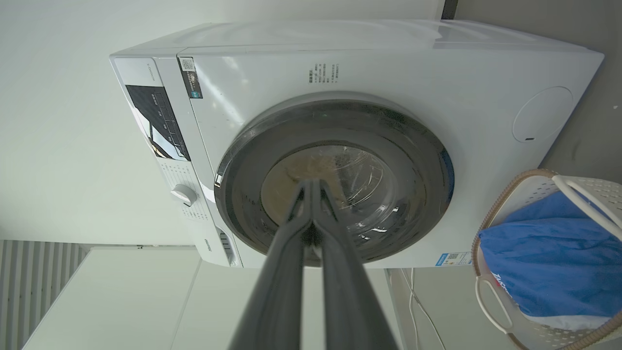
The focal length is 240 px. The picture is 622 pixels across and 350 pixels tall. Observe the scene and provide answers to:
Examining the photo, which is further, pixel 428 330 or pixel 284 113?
pixel 428 330

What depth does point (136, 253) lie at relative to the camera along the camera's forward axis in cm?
132.8

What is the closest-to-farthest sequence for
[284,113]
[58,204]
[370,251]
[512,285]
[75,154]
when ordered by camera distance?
[284,113] < [512,285] < [370,251] < [75,154] < [58,204]

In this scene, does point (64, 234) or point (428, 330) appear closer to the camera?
point (428, 330)

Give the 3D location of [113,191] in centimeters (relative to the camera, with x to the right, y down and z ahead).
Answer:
(-95.2, 9.6, 116.2)

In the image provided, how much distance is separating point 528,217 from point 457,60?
32.2 cm

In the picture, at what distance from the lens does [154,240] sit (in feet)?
4.509

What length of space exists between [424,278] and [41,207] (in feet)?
6.488

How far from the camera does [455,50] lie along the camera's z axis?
0.354 metres

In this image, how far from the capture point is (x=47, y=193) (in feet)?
3.792

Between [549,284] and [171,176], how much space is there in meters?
0.749

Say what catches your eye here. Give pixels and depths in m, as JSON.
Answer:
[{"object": "door", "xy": [336, 179], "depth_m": 0.543}]

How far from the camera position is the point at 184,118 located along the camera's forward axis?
42.2 cm

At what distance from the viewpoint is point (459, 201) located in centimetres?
54.9

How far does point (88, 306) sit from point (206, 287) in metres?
0.567

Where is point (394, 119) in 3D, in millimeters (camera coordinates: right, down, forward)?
(132, -81, 364)

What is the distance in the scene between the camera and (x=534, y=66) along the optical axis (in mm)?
367

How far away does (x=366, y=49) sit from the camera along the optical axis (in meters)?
0.354
